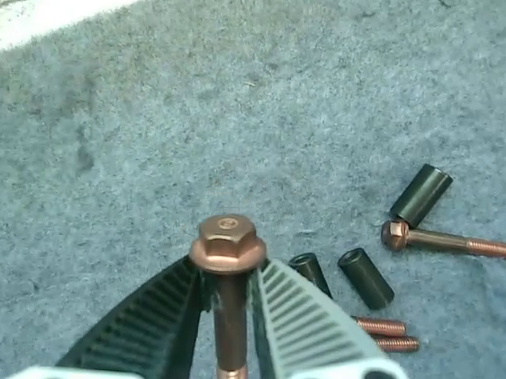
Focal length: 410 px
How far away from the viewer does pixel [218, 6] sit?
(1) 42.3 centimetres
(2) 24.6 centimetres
(2)
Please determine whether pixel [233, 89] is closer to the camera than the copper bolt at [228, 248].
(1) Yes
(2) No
(2)
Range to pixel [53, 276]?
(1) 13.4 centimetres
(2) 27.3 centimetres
(2)
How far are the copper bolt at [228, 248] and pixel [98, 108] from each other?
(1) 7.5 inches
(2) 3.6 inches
(1)
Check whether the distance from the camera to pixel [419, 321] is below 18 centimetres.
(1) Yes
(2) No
(2)
